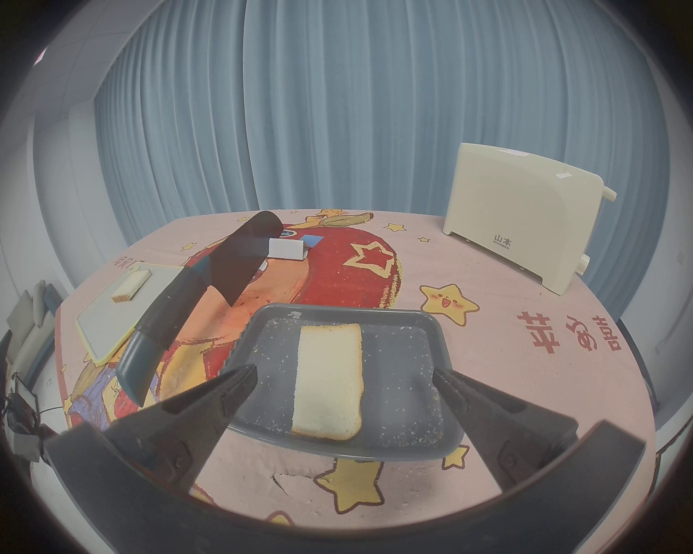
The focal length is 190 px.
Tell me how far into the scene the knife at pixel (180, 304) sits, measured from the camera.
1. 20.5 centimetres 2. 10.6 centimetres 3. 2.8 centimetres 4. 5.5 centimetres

2. 10.6 centimetres

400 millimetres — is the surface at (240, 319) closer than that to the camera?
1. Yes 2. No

1. Yes

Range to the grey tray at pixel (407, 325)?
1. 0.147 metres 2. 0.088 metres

1. 0.147 metres

